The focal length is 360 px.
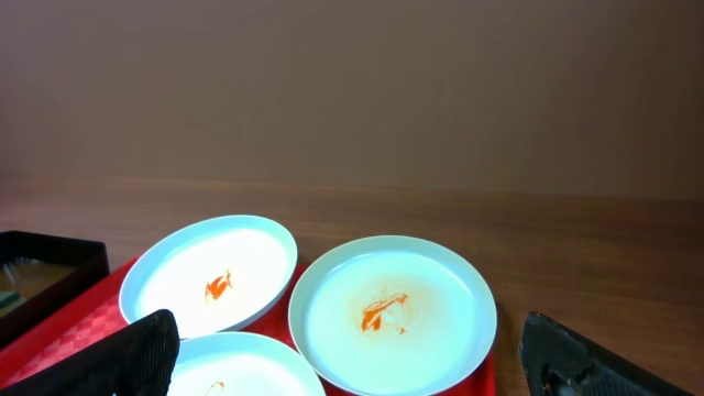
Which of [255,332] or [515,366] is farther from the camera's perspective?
[255,332]

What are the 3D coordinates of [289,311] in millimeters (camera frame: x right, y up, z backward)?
(-53, -104, -322)

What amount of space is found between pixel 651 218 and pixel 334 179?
485 mm

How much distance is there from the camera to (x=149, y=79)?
2.108 ft

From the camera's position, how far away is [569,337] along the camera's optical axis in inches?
2.97

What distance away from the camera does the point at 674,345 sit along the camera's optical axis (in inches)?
12.11

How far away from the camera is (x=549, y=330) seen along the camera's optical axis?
8.2 cm

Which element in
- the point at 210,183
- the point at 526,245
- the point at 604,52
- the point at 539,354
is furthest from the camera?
the point at 210,183

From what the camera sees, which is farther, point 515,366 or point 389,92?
point 389,92

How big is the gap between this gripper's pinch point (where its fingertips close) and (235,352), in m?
0.249

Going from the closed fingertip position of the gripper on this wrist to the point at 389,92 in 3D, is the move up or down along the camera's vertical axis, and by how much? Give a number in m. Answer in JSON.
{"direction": "up", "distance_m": 0.201}

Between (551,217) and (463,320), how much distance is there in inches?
11.36

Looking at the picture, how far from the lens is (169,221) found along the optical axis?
1.809ft

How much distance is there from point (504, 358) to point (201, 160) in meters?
0.610

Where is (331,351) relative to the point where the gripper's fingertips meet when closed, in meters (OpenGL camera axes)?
(-0.014, -0.096, -0.207)

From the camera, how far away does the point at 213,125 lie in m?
0.657

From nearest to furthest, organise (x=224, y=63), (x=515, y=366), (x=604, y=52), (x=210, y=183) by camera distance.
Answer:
1. (x=515, y=366)
2. (x=604, y=52)
3. (x=224, y=63)
4. (x=210, y=183)

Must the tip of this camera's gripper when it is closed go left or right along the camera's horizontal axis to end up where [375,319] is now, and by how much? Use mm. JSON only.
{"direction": "right", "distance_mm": 25}

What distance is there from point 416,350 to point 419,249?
119 millimetres

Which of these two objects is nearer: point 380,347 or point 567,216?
point 380,347

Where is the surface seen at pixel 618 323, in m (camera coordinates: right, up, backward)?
(0.254, -0.120, -0.332)

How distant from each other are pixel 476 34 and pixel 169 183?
0.602 meters

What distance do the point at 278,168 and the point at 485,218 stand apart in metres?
0.371

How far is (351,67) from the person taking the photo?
1.856 ft

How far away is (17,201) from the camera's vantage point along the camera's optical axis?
2.101ft

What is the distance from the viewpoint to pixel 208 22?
578mm

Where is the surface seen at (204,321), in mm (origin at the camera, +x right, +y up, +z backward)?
(-138, -120, -340)
